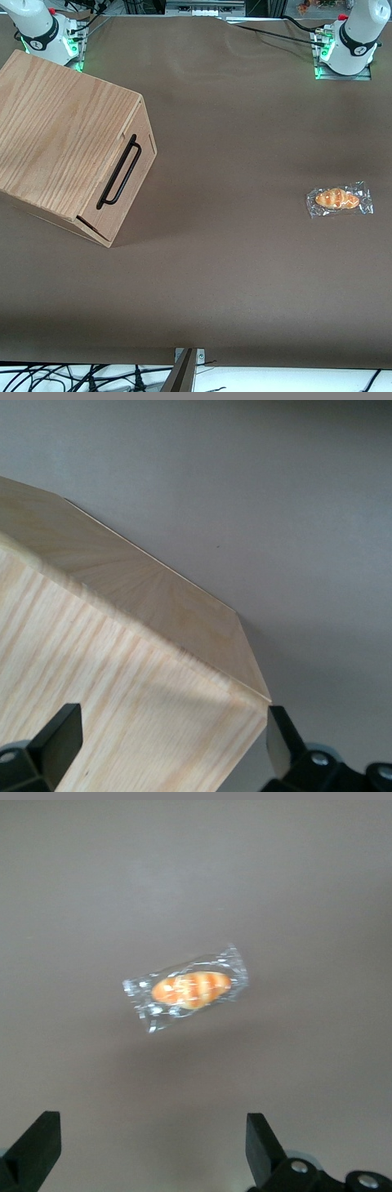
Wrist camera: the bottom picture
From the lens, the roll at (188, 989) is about 534 millimeters away.
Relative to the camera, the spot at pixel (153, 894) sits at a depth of 516 millimeters.
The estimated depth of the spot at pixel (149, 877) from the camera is 510 millimeters.
